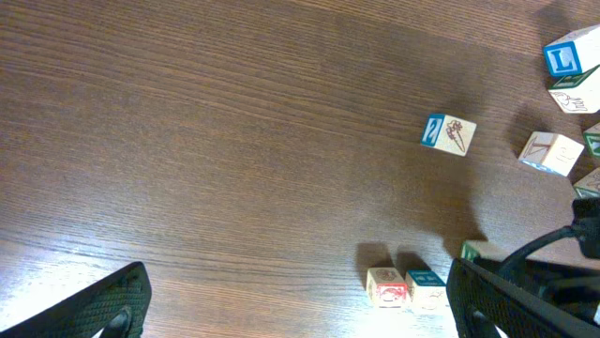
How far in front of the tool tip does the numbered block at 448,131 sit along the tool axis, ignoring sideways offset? ~7.1 inches
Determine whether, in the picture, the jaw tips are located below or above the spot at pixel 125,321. above
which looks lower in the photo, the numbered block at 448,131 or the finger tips the finger tips
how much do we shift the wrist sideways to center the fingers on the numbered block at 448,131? right by 5.1 inches
